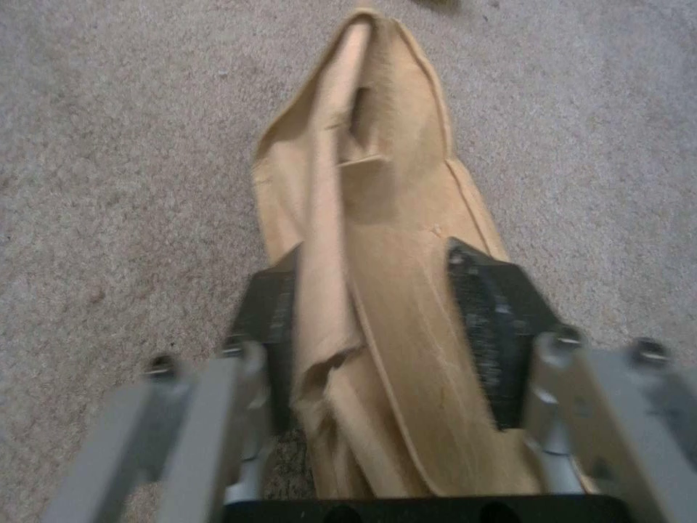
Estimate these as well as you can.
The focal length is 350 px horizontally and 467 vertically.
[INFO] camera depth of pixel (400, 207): 14.2 cm.
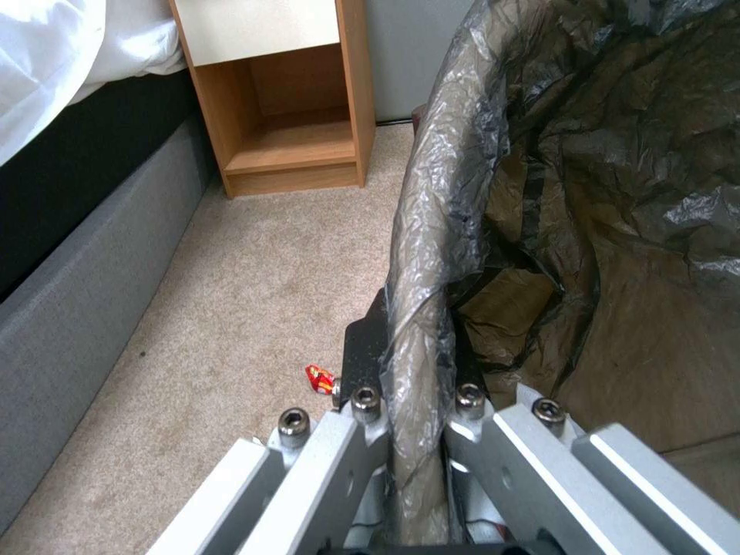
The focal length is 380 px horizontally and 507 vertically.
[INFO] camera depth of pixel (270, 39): 80.8 cm.
